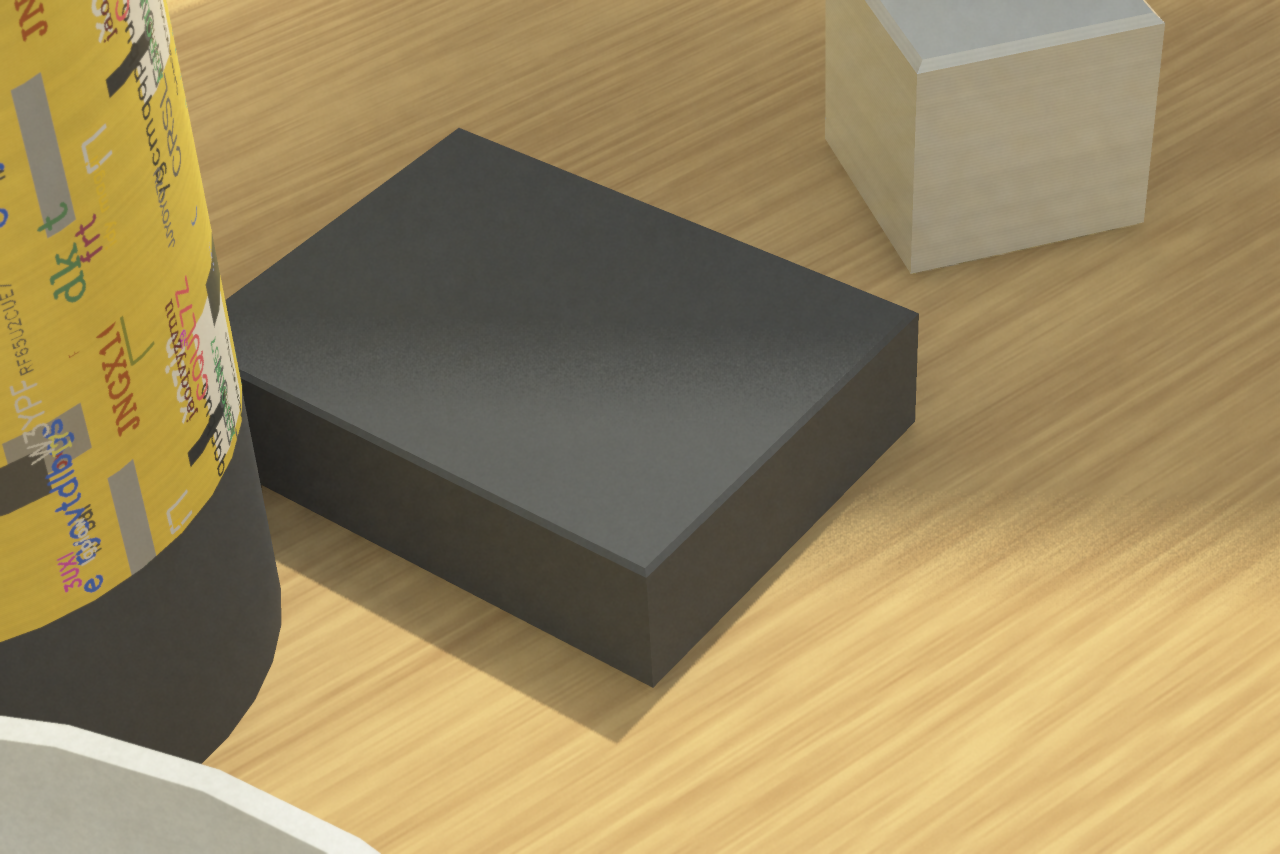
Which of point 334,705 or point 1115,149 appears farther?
point 1115,149

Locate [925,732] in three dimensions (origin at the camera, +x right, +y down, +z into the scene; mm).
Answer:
(40, 43, 348)

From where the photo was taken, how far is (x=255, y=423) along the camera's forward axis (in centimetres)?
38.3

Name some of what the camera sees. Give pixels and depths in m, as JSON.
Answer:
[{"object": "cube", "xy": [993, 119], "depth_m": 0.409}]

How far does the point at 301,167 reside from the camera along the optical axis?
0.460 metres

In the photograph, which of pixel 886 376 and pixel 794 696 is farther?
pixel 886 376

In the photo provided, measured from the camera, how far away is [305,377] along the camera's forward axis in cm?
37.7

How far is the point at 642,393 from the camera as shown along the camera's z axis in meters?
0.370

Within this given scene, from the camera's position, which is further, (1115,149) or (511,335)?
(1115,149)

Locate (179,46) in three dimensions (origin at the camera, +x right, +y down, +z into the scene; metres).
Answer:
(-0.091, -0.075, 0.494)

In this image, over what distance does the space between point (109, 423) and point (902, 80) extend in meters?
0.157

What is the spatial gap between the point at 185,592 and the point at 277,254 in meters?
0.119

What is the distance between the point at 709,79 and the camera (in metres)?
0.476

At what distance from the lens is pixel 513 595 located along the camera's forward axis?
0.365 m

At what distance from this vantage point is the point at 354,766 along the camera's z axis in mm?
349

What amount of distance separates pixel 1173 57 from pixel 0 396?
26.2cm

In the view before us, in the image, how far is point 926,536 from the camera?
1.241ft
